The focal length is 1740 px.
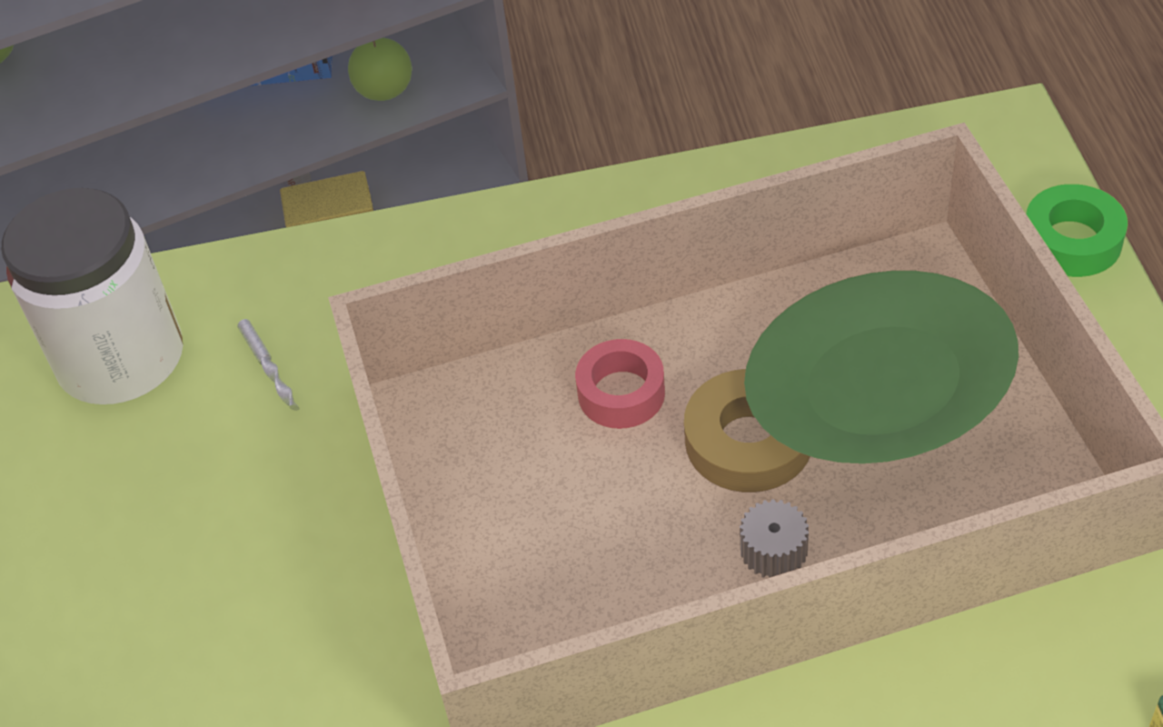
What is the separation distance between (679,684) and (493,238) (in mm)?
342

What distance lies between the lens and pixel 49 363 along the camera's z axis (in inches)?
39.80

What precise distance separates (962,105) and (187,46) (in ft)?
3.39

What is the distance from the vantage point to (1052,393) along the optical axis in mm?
971

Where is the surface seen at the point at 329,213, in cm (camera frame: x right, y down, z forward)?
(-30.1, -17.9, 207.3)

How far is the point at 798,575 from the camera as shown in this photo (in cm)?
82.5

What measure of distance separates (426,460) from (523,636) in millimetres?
129

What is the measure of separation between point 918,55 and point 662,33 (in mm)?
335

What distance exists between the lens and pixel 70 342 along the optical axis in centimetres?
97.2

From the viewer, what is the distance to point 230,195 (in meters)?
1.95

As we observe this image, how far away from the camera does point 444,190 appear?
7.008ft

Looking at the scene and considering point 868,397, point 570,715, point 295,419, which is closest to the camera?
point 570,715

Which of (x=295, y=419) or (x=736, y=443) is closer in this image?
(x=736, y=443)

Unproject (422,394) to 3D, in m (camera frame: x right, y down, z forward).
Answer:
(-0.092, 0.018, 1.005)

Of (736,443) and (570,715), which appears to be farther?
(736,443)

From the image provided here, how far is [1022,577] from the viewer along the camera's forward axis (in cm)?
88.3

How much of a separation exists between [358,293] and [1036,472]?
1.254ft

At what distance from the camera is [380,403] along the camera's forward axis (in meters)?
1.00

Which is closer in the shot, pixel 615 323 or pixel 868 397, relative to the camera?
pixel 868 397

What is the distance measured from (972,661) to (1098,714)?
65 mm

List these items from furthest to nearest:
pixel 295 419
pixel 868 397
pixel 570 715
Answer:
pixel 295 419 > pixel 868 397 > pixel 570 715

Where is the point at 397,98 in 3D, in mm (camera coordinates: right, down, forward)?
(-215, -309, 2029)

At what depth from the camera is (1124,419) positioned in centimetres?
89.0
